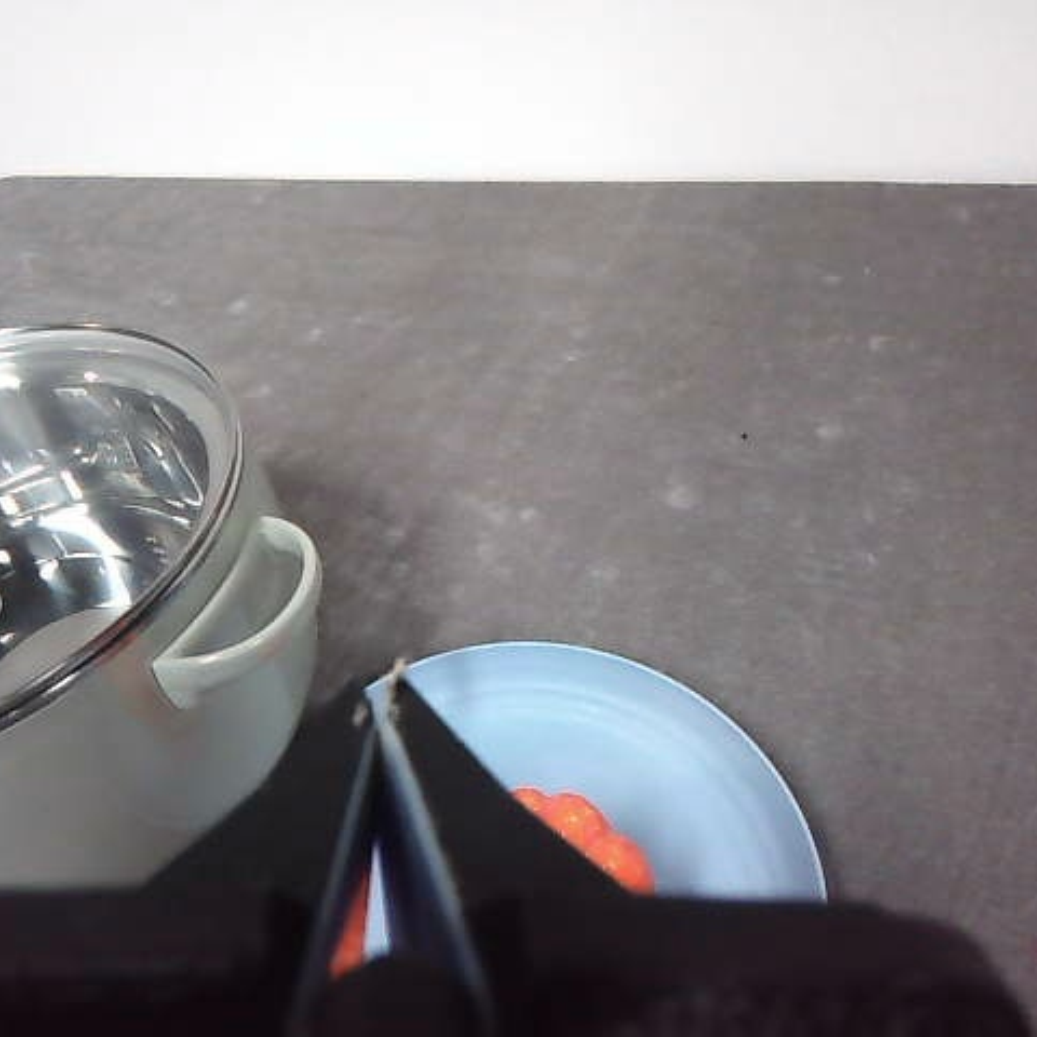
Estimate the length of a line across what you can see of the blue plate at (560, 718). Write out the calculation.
Actual size ~ 15.5 cm
Edge pixels: (470, 648), (824, 893)
Size in the image = sqrt((824 - 470)**2 + (893 - 648)**2) = 431 px
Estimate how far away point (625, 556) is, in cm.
46.4
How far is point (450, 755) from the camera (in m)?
0.103
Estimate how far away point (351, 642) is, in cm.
45.9
